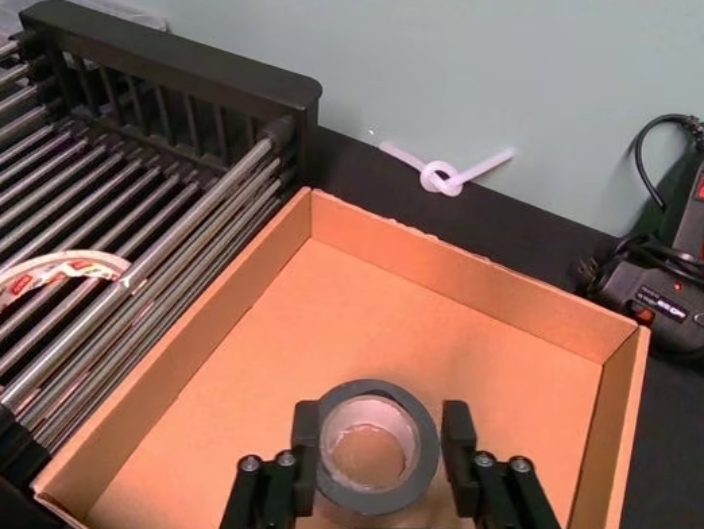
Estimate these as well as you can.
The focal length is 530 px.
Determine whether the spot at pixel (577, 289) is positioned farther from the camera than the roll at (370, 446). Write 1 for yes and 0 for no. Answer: 1
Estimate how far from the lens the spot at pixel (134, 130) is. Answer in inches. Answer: 14.8 in
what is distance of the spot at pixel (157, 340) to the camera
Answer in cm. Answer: 25.3 cm
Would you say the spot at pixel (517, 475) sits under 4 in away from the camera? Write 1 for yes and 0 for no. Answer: 0
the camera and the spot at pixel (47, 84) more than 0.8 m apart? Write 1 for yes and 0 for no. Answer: 0
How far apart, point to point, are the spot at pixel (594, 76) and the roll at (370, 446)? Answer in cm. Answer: 23.4 cm
